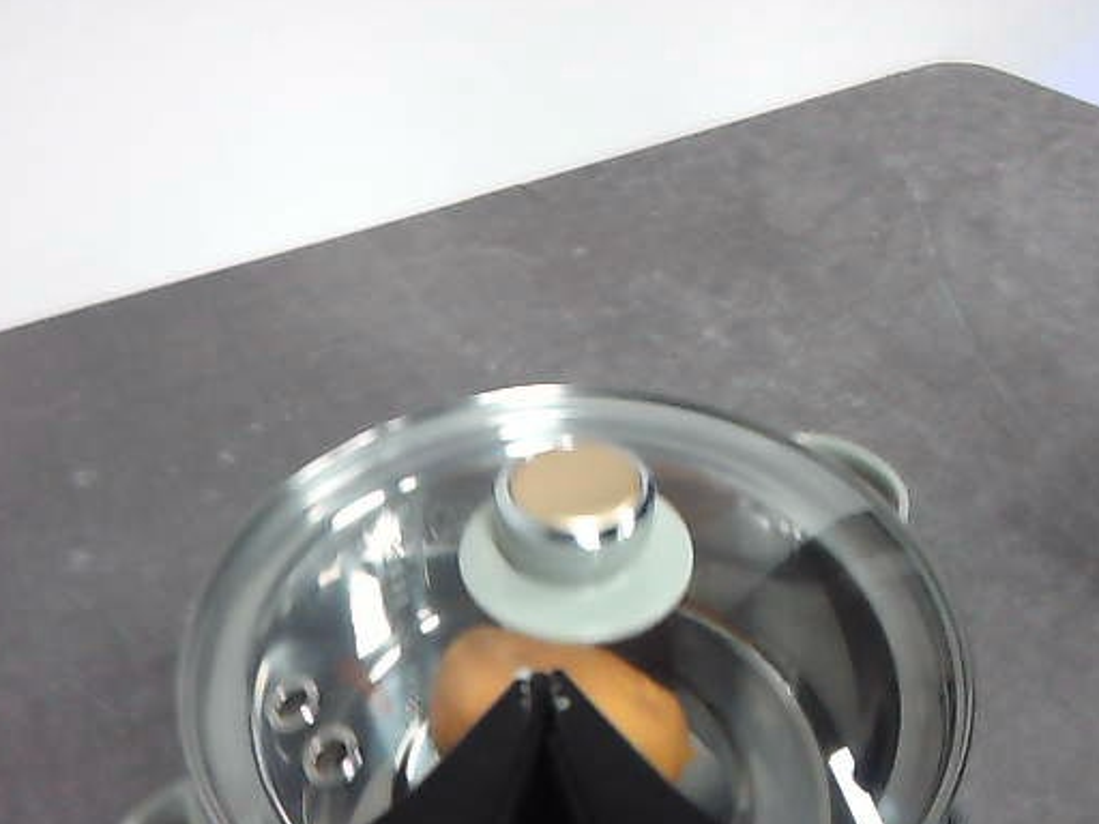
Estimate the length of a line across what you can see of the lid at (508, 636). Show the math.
Real size: about 24.3 cm
Edge pixels: (187, 636), (958, 636)
Apparent size = 958 - 187 = 771 px
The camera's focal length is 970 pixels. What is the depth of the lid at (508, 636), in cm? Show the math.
Distance = focal length * real size / apparent size = 970 * 24.3 / 771 = 30.6 cm
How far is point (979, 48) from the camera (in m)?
1.05
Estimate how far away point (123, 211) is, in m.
0.70
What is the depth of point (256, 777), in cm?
28.6
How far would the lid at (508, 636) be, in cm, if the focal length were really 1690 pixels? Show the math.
Distance = focal length * real size / apparent size = 1690 * 24.3 / 771 = 53.3 cm
